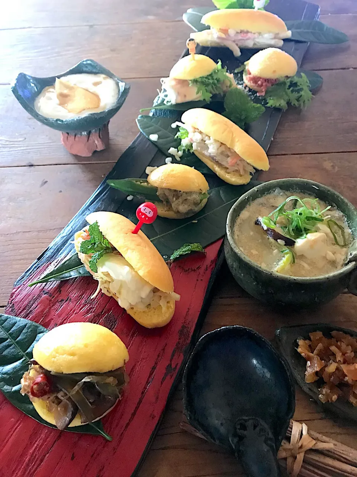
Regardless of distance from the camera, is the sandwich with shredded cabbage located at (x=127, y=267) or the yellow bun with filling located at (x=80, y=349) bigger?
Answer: sandwich with shredded cabbage
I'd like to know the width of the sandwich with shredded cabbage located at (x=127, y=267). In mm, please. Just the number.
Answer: 64
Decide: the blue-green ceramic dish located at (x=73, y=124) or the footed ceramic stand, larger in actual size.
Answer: blue-green ceramic dish
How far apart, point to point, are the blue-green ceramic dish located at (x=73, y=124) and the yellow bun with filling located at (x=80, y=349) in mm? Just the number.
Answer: 240
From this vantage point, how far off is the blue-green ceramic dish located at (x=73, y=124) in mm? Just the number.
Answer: 565
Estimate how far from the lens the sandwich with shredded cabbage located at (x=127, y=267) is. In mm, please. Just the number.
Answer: 466
